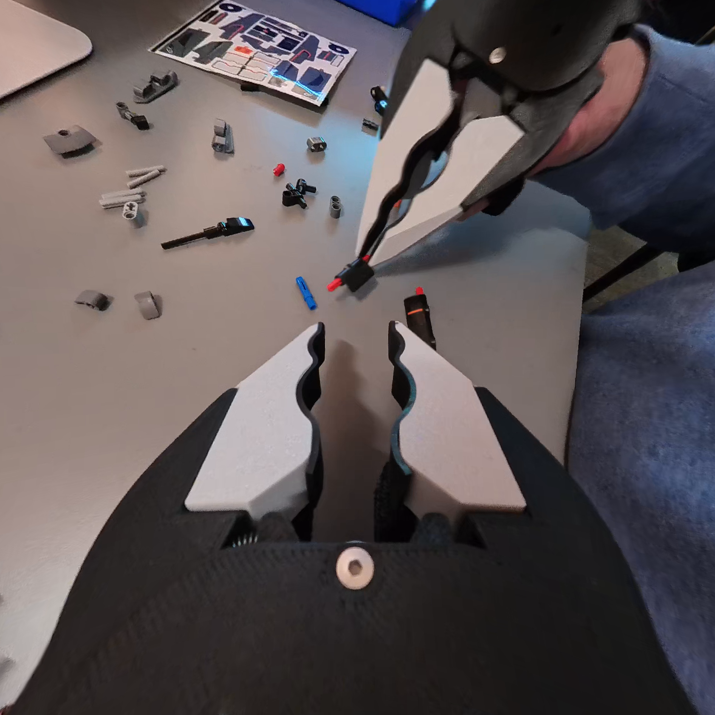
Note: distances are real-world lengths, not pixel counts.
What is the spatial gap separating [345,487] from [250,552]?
0.110m

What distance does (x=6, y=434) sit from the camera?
136mm

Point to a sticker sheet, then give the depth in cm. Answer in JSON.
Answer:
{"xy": [254, 49], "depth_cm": 29.9}

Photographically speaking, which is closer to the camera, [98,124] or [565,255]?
[98,124]

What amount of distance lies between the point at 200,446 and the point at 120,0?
18.69 inches

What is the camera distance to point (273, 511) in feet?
0.216

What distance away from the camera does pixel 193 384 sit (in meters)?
0.161

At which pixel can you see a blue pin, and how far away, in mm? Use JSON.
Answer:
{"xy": [306, 293], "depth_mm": 194}

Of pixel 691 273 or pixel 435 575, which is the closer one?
pixel 435 575

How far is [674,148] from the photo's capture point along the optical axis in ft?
0.597

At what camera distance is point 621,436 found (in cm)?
16.0

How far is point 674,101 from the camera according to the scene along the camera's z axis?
16.7cm

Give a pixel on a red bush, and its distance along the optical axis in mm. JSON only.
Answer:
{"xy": [278, 169], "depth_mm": 236}

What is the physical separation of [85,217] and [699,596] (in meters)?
0.360

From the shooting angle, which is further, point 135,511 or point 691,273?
point 691,273

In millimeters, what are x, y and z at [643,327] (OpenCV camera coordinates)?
(174, -18, 186)

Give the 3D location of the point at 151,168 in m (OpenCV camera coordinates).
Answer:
(-0.144, -0.132, 0.212)

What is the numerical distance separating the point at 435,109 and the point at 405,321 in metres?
0.115

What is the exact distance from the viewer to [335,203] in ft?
0.751

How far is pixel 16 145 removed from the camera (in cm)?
20.1
